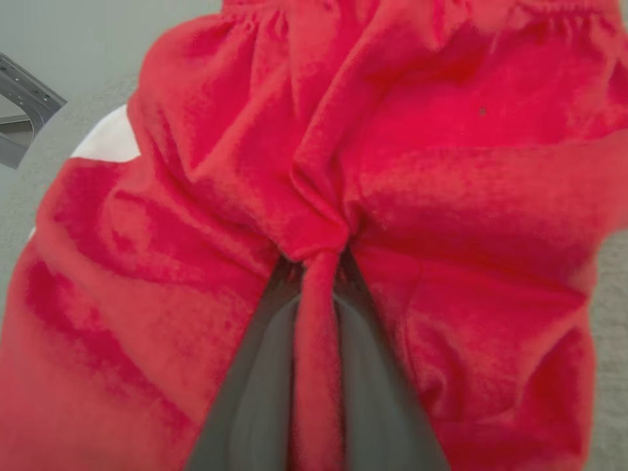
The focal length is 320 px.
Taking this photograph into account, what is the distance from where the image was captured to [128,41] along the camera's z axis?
48.0 centimetres

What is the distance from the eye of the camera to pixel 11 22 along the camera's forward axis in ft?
1.467

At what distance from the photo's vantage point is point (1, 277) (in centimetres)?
15.7

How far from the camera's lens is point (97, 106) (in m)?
0.199

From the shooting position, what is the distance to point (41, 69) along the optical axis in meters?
0.535

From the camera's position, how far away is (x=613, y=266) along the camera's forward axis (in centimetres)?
9.1

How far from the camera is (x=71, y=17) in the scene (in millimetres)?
443

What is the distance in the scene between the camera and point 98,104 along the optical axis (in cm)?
20.0

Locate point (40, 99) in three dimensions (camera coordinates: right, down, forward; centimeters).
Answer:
(-53.0, -26.4, 57.8)

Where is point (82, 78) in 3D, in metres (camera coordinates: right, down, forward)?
(-0.422, -0.287, 0.550)

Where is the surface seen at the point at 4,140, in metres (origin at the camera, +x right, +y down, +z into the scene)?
(-0.544, -0.167, 0.523)

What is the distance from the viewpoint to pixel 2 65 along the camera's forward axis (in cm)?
51.1
